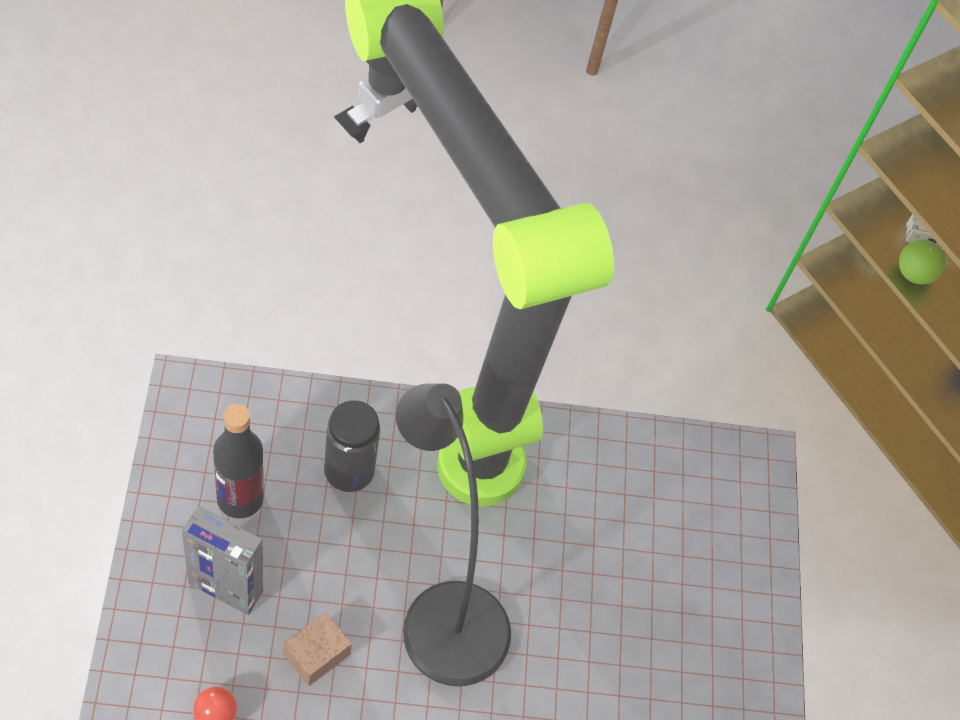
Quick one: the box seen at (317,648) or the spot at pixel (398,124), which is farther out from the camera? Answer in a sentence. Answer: Measured from the camera, the farther of the spot at pixel (398,124) and the box seen at (317,648) is the spot at pixel (398,124).
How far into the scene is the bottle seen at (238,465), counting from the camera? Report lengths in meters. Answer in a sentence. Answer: The camera is separated from the bottle seen at (238,465) by 1.84 m.
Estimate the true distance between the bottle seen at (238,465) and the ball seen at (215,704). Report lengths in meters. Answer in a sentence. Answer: A string stretched from the bottle seen at (238,465) to the ball seen at (215,704) would measure 0.28 m.
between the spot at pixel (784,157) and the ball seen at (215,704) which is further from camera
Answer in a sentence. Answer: Between the ball seen at (215,704) and the spot at pixel (784,157), the one that lies farther from the camera is the spot at pixel (784,157).
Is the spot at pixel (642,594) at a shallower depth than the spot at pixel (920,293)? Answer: Yes.
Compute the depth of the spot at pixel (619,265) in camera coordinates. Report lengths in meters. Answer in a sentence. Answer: The distance between the camera and the spot at pixel (619,265) comes out to 3.27 m.
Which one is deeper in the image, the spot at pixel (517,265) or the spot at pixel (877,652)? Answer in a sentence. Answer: Of the spot at pixel (877,652) and the spot at pixel (517,265), the one farther from the camera is the spot at pixel (877,652).
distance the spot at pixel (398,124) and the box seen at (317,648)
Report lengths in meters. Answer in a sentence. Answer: A straight line from the spot at pixel (398,124) to the box seen at (317,648) would be 1.77 m long.
